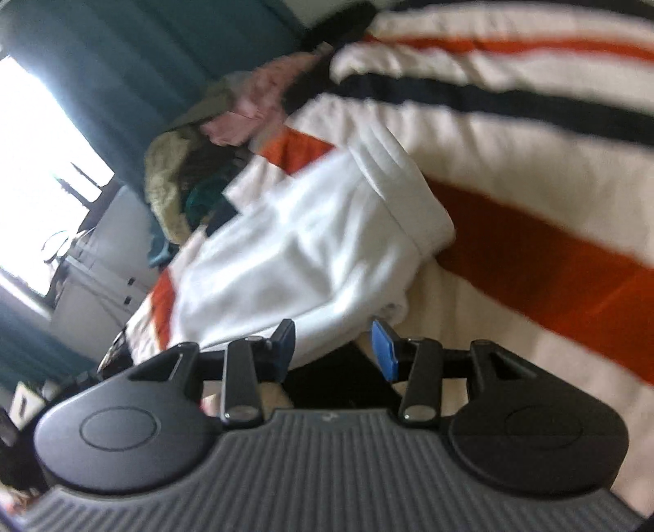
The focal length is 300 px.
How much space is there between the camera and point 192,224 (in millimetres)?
1184

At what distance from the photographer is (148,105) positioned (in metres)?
1.24

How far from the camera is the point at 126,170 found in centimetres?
127.2

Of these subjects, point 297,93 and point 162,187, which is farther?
point 162,187

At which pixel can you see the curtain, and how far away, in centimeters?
(135, 74), 114.1 centimeters

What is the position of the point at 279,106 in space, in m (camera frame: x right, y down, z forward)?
(-0.208, -0.579, 1.081)

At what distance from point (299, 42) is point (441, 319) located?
194.8 centimetres

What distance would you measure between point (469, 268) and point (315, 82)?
3.325 feet

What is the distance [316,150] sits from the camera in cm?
50.5

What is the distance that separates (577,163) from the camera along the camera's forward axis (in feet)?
0.68

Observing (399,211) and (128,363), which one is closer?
(399,211)

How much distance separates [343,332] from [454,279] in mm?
102

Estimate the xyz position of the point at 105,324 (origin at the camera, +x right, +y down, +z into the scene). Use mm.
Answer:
(-1436, 439, 1501)

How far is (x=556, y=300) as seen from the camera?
0.17m

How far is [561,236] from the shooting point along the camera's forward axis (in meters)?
0.20

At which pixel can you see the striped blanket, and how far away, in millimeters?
(531, 254), 206 millimeters

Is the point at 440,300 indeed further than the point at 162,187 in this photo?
No

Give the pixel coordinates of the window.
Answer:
(37, 143)

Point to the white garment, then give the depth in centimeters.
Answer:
[311, 246], 26.6 centimeters

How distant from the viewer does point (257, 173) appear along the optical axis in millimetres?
580

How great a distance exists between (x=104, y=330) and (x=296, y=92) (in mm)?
1780
